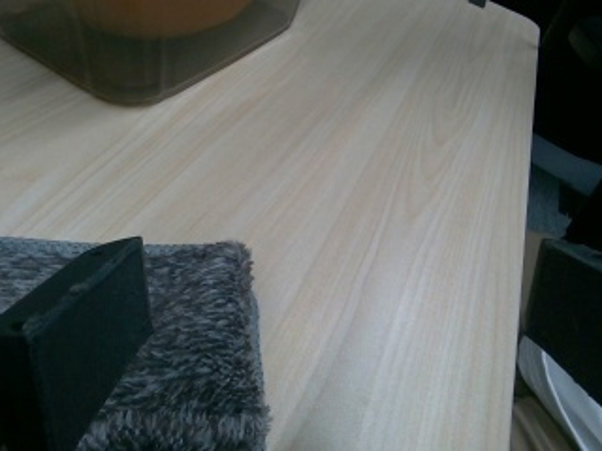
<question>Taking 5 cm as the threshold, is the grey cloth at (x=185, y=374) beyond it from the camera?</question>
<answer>yes</answer>
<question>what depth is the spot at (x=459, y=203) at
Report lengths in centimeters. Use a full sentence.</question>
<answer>The spot at (x=459, y=203) is at a depth of 25.2 cm.</answer>
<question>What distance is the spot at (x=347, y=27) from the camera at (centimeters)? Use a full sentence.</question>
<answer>From the lens, the spot at (x=347, y=27) is about 36.7 cm away.</answer>
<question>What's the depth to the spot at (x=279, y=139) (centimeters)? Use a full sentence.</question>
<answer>The camera depth at the spot at (x=279, y=139) is 24.7 cm.</answer>
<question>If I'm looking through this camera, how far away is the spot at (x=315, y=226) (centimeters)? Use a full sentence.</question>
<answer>In camera coordinates, the spot at (x=315, y=226) has a depth of 21.2 cm.</answer>
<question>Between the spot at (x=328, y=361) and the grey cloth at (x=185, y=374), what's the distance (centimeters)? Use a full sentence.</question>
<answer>The 3D distance between the spot at (x=328, y=361) and the grey cloth at (x=185, y=374) comes to 6.5 cm.</answer>
